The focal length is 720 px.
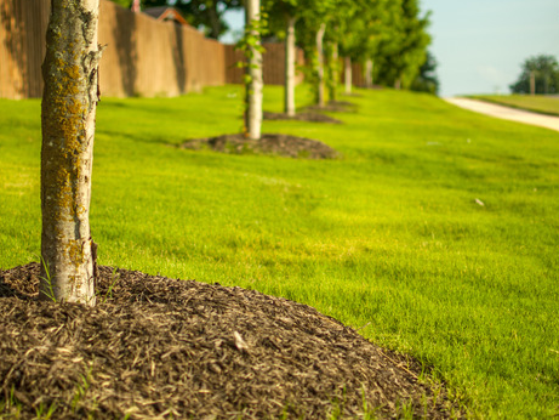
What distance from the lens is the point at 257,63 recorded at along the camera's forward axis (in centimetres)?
1196

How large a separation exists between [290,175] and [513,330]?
577 cm

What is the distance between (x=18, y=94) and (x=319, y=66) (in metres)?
8.88

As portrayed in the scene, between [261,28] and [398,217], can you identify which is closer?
[398,217]

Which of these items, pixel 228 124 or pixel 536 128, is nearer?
pixel 228 124

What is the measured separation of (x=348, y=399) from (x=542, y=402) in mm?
1039

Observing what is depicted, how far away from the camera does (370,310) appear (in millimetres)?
4541

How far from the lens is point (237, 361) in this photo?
10.0 ft

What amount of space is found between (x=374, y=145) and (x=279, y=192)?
6093mm

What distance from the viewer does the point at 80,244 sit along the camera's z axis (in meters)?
3.43

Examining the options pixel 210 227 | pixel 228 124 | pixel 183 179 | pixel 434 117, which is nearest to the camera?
pixel 210 227

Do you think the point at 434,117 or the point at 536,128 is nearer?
the point at 536,128

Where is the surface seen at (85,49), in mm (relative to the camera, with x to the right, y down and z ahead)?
(-901, -746, 3306)

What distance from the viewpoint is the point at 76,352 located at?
2.92 meters

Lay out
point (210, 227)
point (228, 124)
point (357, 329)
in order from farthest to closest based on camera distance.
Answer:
point (228, 124) → point (210, 227) → point (357, 329)

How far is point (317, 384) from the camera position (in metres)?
3.05

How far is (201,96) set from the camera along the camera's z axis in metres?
30.5

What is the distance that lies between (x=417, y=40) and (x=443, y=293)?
2310 inches

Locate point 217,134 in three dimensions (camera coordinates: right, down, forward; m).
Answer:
(-1.25, -1.54, 14.51)

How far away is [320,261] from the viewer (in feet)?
18.5

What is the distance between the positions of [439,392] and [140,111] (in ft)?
51.3

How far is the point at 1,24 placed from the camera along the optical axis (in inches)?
609

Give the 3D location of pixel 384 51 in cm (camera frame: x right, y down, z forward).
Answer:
(864, -1298, 5898)
